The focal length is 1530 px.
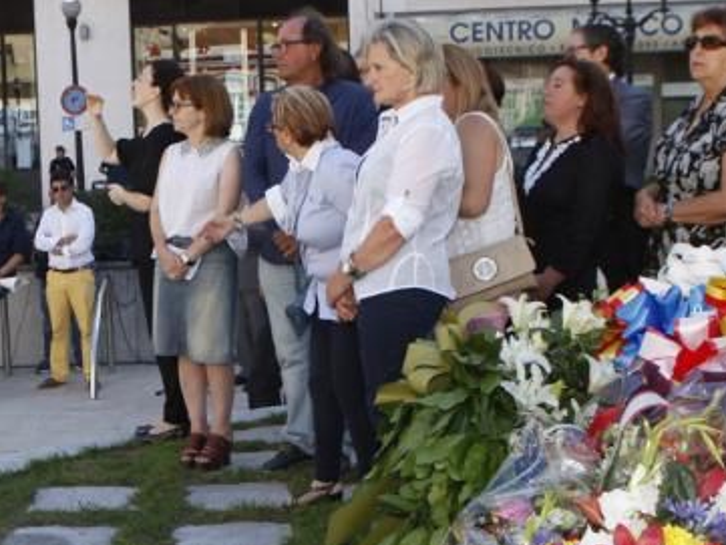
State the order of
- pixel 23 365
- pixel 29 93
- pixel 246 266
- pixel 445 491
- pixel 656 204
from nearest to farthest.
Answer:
pixel 445 491
pixel 656 204
pixel 246 266
pixel 23 365
pixel 29 93

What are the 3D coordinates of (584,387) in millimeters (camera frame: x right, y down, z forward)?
(614, 325, 4442)

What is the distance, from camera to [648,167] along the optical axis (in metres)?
7.12

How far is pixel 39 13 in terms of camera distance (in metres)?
33.5

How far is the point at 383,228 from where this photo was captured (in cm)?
541

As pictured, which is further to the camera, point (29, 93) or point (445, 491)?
point (29, 93)

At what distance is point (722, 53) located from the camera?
230 inches

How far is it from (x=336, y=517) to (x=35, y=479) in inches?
127

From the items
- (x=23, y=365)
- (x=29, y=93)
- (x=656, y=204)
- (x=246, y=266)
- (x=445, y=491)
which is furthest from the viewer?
(x=29, y=93)

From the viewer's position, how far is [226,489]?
23.3 feet

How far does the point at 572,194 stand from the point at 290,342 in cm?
171

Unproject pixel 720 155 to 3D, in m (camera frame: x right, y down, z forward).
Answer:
(1.27, -0.42, 5.76)

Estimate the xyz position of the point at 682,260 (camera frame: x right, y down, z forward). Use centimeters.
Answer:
(89, -3, 452)

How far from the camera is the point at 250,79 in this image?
33.7m

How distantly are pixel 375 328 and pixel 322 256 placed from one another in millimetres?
1064

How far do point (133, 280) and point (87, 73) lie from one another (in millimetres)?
21972

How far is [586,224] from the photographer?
243 inches

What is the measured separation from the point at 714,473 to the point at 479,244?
236 cm

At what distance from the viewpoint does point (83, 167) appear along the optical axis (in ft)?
98.4

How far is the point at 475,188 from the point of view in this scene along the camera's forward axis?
5.60m

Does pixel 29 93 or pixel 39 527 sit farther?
pixel 29 93

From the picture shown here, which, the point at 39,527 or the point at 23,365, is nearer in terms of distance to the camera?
the point at 39,527

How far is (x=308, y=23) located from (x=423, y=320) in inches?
79.3
